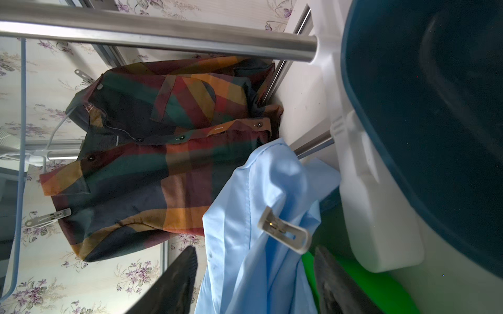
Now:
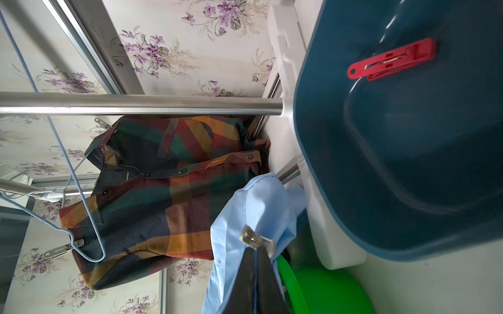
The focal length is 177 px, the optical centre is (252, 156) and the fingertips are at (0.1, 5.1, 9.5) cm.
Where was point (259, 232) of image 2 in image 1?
[278, 216]
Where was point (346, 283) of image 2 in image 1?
[392, 289]
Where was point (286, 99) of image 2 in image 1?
[321, 37]
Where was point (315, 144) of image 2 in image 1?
[375, 95]
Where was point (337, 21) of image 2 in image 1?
out of view
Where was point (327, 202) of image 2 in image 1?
[402, 180]
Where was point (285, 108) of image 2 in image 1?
[320, 51]
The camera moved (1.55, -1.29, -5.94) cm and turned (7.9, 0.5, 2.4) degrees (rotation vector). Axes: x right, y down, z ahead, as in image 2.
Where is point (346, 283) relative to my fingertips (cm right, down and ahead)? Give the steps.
Same point in image 1: (392, 289)
Lens distortion: small
With the camera's turn undone = (392, 289) rotated by (-7.9, -0.5, -2.4) degrees = (413, 324)
Parallax in x = 413 - 346 = 67 px
Pixels from centre = 413 - 252 = 161 px
Depth = (focal length * move right - pixels from centre * move ahead) / parallax = (177 * 1.55 - 161 * (-5.94)) / 67 = (274.35 - (-956.34)) / 67 = 1230.69 / 67 = 18.4 cm
Right of the camera ≈ 9.8 cm
Down from the camera ≈ 12.5 cm
Offset = (right, down, depth) - fingertips = (9.8, 12.5, 18.4) - (0.1, 5.1, 9.5) = (9.7, 7.4, 8.9) cm
Would closing now pinch that exact spot? no
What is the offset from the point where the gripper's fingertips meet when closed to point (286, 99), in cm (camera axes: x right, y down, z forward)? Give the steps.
Same point in image 1: (321, 37)
Lens distortion: small
With the camera's turn undone = (321, 37) rotated by (-7.9, -0.5, -2.4) degrees = (310, 67)
Parallax in y = 67 - 99 = -32 px
Pixels from centre = 67 - 156 = -89 px
Depth = (focal length * move down - pixels from centre * move ahead) / parallax = (177 * (-1.29) - (-89) * (-5.94)) / (-32) = (-228.33 - 528.66) / (-32) = -756.99 / (-32) = 23.7 cm
Right of the camera ≈ 4.5 cm
Down from the camera ≈ -7.1 cm
Offset = (right, down, depth) - fingertips = (4.5, -7.1, 23.7) - (0.1, 5.1, 9.5) = (4.4, -12.2, 14.2) cm
Would closing now pinch that exact spot? no
